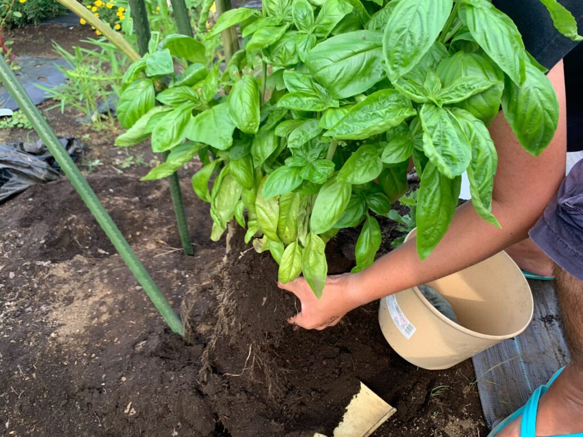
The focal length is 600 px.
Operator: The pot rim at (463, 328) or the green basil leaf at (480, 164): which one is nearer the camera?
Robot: the green basil leaf
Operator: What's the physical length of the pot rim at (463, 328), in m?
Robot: 0.175 meters
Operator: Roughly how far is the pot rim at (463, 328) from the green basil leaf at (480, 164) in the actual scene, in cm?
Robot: 30.1 centimeters
